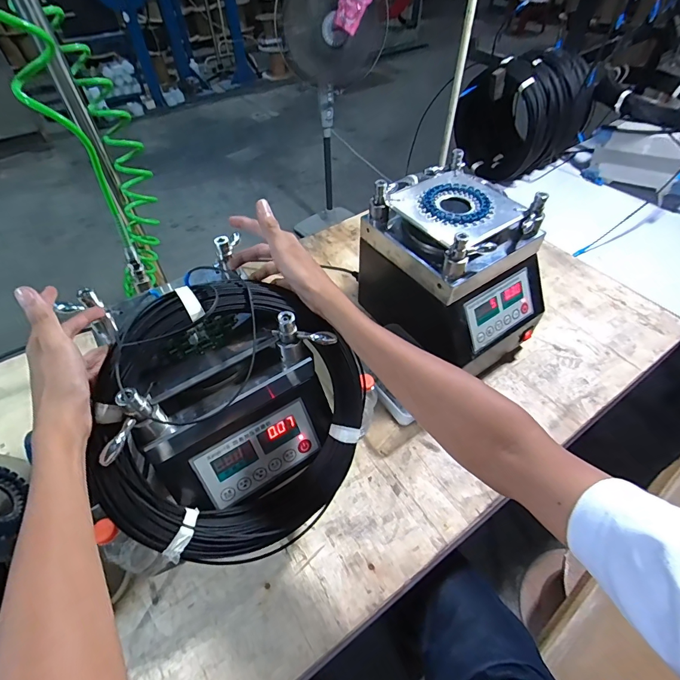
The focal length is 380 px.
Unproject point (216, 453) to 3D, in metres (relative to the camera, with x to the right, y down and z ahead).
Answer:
(-0.149, 0.136, 0.457)

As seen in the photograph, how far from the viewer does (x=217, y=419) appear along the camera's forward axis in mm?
522

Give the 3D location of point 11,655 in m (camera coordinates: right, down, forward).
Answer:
(-0.196, 0.188, 0.227)

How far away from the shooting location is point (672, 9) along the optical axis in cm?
131.9

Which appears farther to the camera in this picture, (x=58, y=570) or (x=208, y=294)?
(x=208, y=294)

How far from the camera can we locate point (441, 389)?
0.367 metres

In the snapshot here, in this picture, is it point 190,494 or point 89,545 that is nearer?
point 89,545

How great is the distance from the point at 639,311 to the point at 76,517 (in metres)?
1.017

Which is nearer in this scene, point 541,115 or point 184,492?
point 184,492

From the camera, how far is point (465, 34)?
36.96 inches

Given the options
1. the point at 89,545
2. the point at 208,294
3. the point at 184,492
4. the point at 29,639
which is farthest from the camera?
the point at 184,492

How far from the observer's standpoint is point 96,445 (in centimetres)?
36.4

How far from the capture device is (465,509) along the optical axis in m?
0.579

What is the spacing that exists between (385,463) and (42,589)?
464 mm

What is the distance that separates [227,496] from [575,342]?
0.722 m

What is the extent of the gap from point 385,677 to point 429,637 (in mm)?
650

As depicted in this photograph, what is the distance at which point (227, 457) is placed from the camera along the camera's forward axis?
1.531ft

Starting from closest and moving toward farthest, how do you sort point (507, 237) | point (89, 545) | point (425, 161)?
point (89, 545)
point (507, 237)
point (425, 161)

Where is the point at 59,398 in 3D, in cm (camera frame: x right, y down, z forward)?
(-24.1, 5.0, 32.8)

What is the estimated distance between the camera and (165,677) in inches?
18.21

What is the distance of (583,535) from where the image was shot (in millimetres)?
266

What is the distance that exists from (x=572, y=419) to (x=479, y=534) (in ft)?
2.366

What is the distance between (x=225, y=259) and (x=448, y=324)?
0.350 meters
